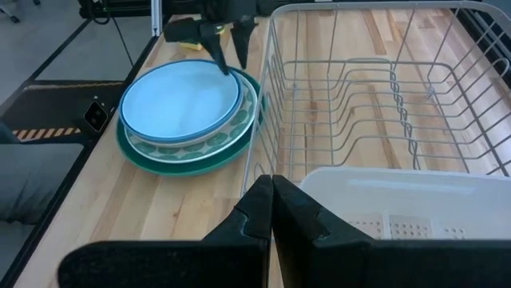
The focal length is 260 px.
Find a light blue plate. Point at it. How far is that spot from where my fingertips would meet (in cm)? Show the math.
Where the fingertips would meet: pixel (281, 187), depth ≈ 10.9 cm
Light blue plate: pixel (181, 100), depth ≈ 43.6 cm
Forward = object depth − fingertip depth = 43.6 − 10.9 = 32.7 cm
Right of the fingertips ≈ -13.5 cm
Down from the fingertips ≈ -8.9 cm
Distance = √(forward² + right² + down²) = √(32.7² + (-13.5)² + (-8.9)²) = 36.5 cm
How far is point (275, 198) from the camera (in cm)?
8.6
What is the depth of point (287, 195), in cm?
8.4
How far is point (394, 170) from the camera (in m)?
0.231
